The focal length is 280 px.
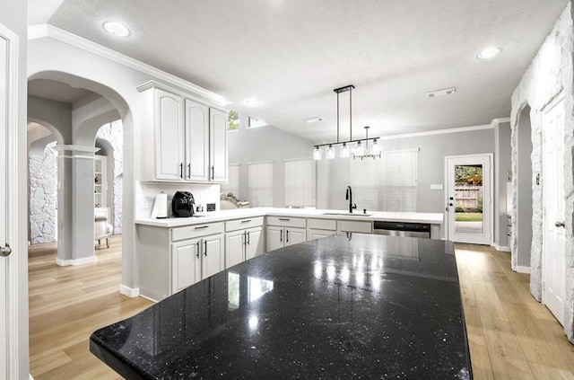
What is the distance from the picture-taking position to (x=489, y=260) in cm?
477

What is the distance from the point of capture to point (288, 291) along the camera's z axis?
3.13 feet

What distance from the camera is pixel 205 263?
3.15 meters

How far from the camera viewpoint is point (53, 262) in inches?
181

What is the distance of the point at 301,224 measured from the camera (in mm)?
3904

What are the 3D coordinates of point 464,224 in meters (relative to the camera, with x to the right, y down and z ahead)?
(3.94, 0.76, 6.27)

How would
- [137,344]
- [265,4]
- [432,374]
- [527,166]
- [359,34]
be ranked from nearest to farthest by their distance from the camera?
1. [432,374]
2. [137,344]
3. [265,4]
4. [359,34]
5. [527,166]

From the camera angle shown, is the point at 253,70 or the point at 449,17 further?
the point at 253,70

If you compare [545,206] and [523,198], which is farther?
[523,198]

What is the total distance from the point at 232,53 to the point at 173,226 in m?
1.85

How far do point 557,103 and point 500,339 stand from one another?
2100 millimetres

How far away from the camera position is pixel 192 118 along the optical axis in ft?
11.2

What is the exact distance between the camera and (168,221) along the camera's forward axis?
9.38ft

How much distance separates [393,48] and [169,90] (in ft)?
7.96

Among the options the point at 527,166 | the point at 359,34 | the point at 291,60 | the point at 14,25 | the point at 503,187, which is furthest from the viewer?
the point at 503,187

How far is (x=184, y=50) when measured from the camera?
9.16ft

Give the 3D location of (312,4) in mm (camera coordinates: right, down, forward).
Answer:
(194, -1410, 2141)

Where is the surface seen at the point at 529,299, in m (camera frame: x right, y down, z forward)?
(2.62, 1.18, 3.04)

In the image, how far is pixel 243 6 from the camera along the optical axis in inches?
85.3

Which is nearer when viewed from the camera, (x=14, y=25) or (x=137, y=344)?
(x=137, y=344)

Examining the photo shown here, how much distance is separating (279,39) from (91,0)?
1.48 m

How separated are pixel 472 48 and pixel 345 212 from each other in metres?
2.37

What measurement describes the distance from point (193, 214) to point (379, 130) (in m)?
4.61
